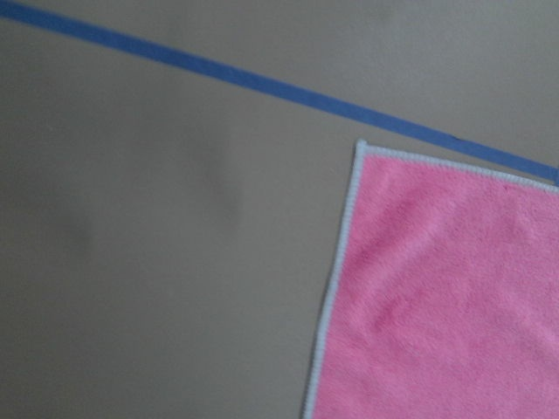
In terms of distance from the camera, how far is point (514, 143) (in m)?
0.30

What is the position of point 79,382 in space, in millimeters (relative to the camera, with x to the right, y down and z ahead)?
(-118, 101, 237)

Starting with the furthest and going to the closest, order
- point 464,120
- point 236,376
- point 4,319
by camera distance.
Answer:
point 464,120, point 236,376, point 4,319

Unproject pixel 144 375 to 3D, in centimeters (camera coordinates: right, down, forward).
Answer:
(-8.2, 10.0, 24.6)

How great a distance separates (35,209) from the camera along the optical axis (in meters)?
0.23

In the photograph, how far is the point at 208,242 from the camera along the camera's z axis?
25.0 centimetres

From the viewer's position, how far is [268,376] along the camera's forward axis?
264mm

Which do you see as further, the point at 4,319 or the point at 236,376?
the point at 236,376

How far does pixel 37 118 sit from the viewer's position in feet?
0.73

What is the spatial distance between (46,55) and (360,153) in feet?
0.63

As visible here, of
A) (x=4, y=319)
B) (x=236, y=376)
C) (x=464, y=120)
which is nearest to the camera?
(x=4, y=319)

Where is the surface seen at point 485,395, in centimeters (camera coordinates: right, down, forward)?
(15.2, 13.7, 29.9)

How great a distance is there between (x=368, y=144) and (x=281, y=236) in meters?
0.08

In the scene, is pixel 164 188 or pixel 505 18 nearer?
pixel 164 188

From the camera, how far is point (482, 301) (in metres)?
0.29

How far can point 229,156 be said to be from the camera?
0.25m

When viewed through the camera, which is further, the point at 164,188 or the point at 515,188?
the point at 515,188

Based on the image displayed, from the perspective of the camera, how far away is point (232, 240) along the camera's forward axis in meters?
0.25

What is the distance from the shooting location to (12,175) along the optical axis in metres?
0.22

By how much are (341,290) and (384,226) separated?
0.171 feet

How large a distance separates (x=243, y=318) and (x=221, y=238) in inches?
2.09

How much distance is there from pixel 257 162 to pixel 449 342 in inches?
7.34

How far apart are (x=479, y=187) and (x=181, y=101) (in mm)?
212
